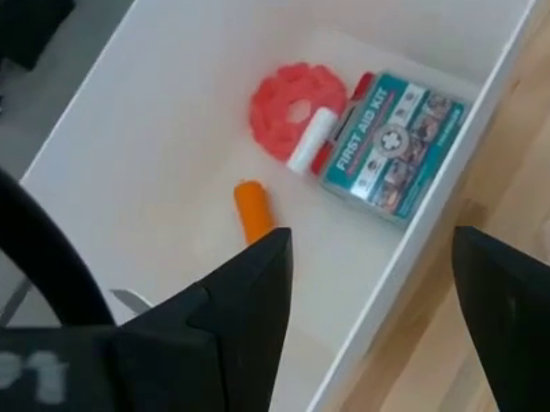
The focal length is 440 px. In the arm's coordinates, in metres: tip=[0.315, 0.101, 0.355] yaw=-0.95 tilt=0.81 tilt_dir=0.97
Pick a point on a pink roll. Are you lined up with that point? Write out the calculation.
Pink roll: pixel (292, 104)
Going straight down, the gripper lands at: (476, 328)
Offset right in the picture ≈ -0.172 m
Offset up in the picture ≈ 0.245 m
Picture right, in the arm's axes = (cos(yaw), sin(yaw)) = (cos(-0.95), sin(-0.95)) = (0.582, -0.813)
Picture up, in the arm's axes = (-sin(yaw), cos(yaw)) = (0.813, 0.582)
Move = offset right * picture right + offset up * picture up = -0.172 * (0.582, -0.813) + 0.245 * (0.813, 0.582) = (0.099, 0.282) m
New position = tip + move = (0.315, 0.101) + (0.099, 0.282) = (0.414, 0.383) m
Distance to move = sqrt(0.099^2 + 0.282^2) = 0.299 m
Lined up (within 0.02 m)? 0.299 >= 0.02, so no
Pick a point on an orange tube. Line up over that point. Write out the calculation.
Orange tube: pixel (252, 210)
Going straight down, the gripper lands at: (476, 328)
Offset right in the picture ≈ -0.224 m
Offset up in the picture ≈ 0.128 m
Picture right, in the arm's axes = (cos(yaw), sin(yaw)) = (cos(-0.95), sin(-0.95)) = (0.582, -0.813)
Picture up, in the arm's axes = (-sin(yaw), cos(yaw)) = (0.813, 0.582)
Move = offset right * picture right + offset up * picture up = -0.224 * (0.582, -0.813) + 0.128 * (0.813, 0.582) = (-0.026, 0.257) m
New position = tip + move = (0.315, 0.101) + (-0.026, 0.257) = (0.289, 0.358) m
Distance to move = sqrt((-0.026)^2 + 0.257^2) = 0.258 m
Lined up before the move (within 0.02 m)? 0.258 >= 0.02, so no
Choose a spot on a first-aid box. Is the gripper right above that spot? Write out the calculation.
First-aid box: pixel (390, 144)
Going straight down, the gripper lands at: (476, 328)
Offset right in the picture ≈ -0.060 m
Offset up in the picture ≈ 0.176 m
Picture right, in the arm's axes = (cos(yaw), sin(yaw)) = (cos(-0.95), sin(-0.95)) = (0.582, -0.813)
Picture up, in the arm's axes = (-sin(yaw), cos(yaw)) = (0.813, 0.582)
Move = offset right * picture right + offset up * picture up = -0.060 * (0.582, -0.813) + 0.176 * (0.813, 0.582) = (0.108, 0.151) m
New position = tip + move = (0.315, 0.101) + (0.108, 0.151) = (0.423, 0.252) m
Distance to move = sqrt(0.108^2 + 0.151^2) = 0.186 m
Lined up (within 0.02 m)? 0.186 >= 0.02, so no
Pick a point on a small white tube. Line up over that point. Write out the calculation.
Small white tube: pixel (311, 143)
Going straight down, the gripper lands at: (476, 328)
Offset right in the picture ≈ -0.145 m
Offset up in the picture ≈ 0.189 m
Picture right, in the arm's axes = (cos(yaw), sin(yaw)) = (cos(-0.95), sin(-0.95)) = (0.582, -0.813)
Picture up, in the arm's axes = (-sin(yaw), cos(yaw)) = (0.813, 0.582)
Move = offset right * picture right + offset up * picture up = -0.145 * (0.582, -0.813) + 0.189 * (0.813, 0.582) = (0.069, 0.228) m
New position = tip + move = (0.315, 0.101) + (0.069, 0.228) = (0.384, 0.329) m
Distance to move = sqrt(0.069^2 + 0.228^2) = 0.238 m
Lined up before the move (within 0.02 m)? 0.238 >= 0.02, so no
